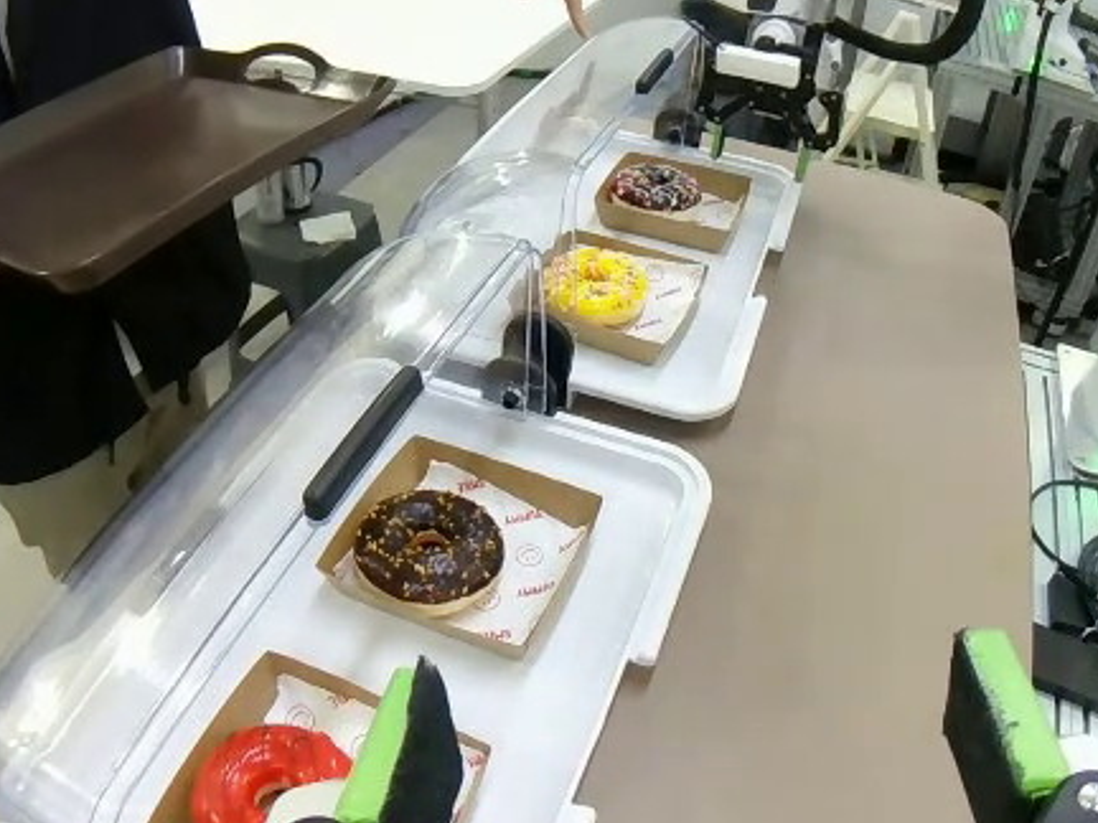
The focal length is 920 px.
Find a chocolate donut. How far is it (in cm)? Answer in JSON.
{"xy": [425, 544], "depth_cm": 55.2}
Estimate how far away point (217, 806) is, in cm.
40.0
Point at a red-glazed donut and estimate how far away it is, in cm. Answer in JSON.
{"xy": [268, 760], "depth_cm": 42.4}
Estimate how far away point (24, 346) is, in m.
0.623
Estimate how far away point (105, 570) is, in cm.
35.6
